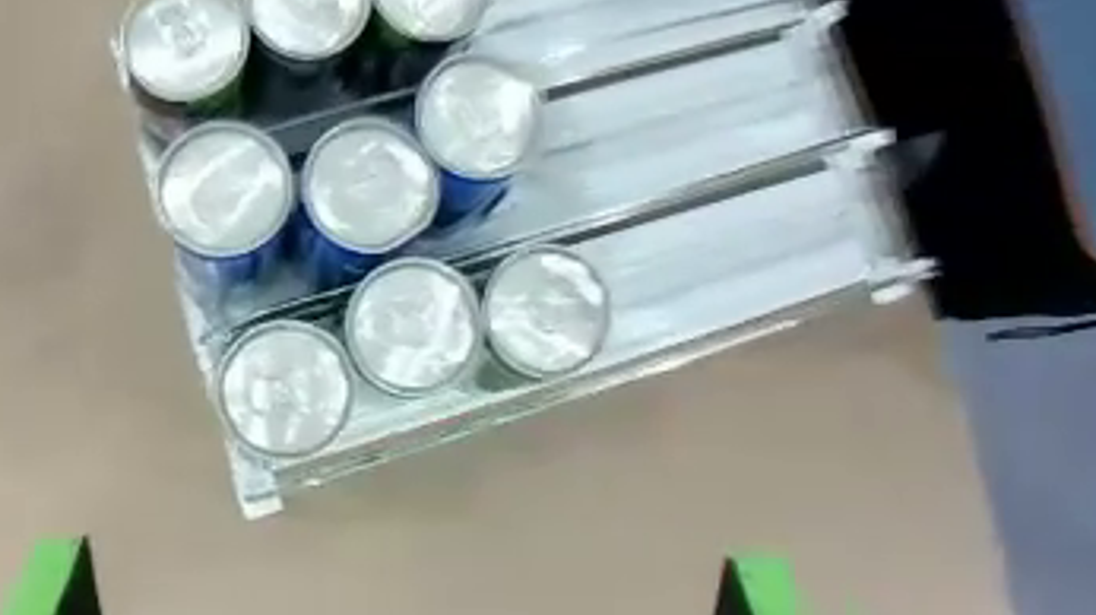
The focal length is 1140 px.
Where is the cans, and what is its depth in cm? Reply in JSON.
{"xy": [343, 191], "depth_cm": 42.7}
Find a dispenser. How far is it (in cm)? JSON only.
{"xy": [720, 71], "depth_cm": 60.3}
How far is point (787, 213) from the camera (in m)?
0.594
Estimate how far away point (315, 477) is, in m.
0.546
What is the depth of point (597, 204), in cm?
58.1
